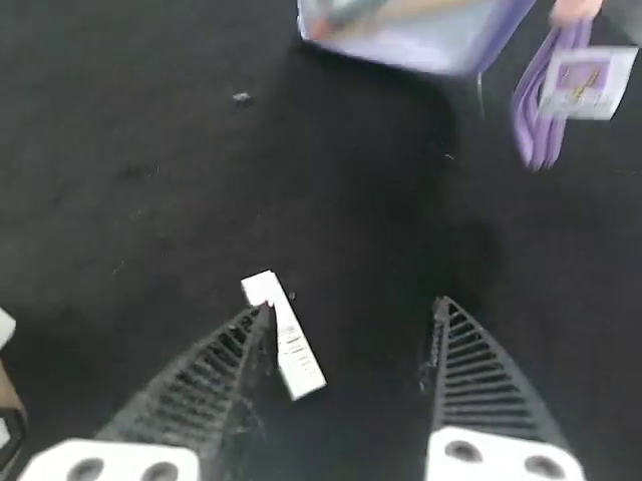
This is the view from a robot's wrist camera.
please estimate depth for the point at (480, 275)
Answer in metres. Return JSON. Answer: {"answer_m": 0.256}
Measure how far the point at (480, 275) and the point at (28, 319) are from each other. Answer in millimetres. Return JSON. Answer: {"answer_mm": 231}
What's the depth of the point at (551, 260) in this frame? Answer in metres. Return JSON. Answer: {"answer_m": 0.267}
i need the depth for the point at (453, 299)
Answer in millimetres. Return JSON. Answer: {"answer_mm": 248}
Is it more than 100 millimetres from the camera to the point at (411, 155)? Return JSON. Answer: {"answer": true}
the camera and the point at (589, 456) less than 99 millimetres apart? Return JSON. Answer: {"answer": false}
